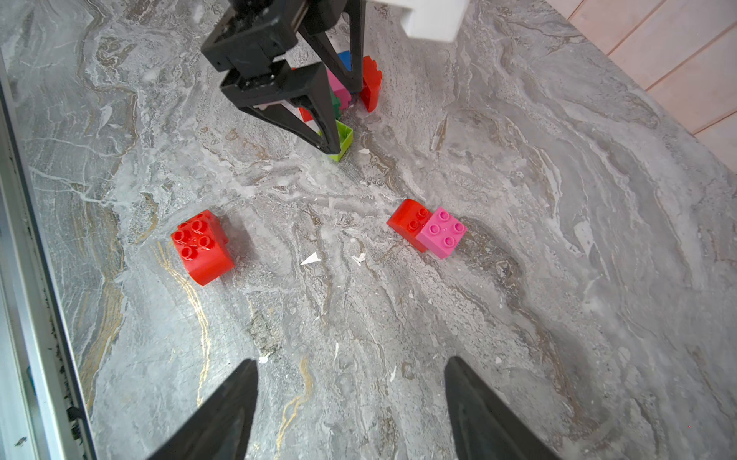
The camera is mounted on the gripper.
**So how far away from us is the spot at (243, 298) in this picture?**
Approx. 25.1 cm

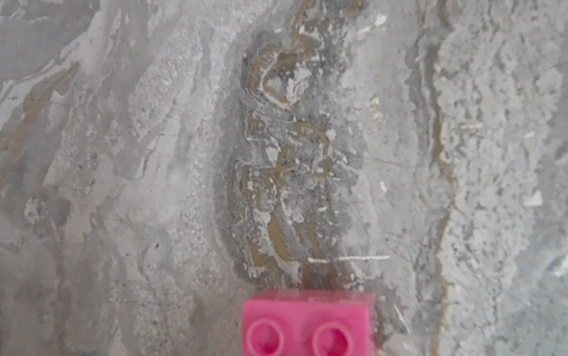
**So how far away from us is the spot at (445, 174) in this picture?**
Approx. 13.6 cm

